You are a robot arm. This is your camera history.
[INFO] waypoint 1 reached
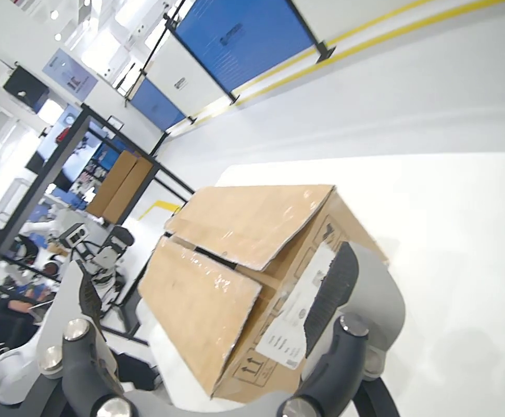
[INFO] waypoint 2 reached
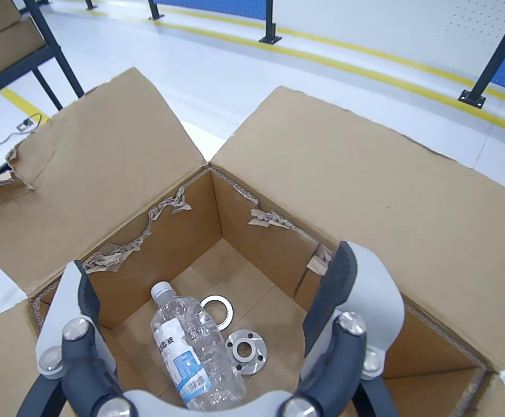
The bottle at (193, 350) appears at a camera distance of 26.2 cm.
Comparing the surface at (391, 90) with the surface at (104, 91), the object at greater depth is the surface at (391, 90).
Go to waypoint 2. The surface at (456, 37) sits 152.1 cm from the camera.
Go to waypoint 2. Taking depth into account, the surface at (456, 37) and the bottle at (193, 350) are 206.0 cm apart.
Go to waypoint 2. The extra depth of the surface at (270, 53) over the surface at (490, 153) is 63.6 cm.
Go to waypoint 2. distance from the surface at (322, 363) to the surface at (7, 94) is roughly 303.2 cm
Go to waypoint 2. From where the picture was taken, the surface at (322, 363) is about 7.2 cm away.
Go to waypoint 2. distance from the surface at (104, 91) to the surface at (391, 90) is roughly 186.7 cm
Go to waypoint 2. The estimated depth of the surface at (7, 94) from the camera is 195.8 cm.
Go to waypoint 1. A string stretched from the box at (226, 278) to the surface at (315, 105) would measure 194.1 cm.
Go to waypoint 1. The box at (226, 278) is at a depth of 28.9 cm.
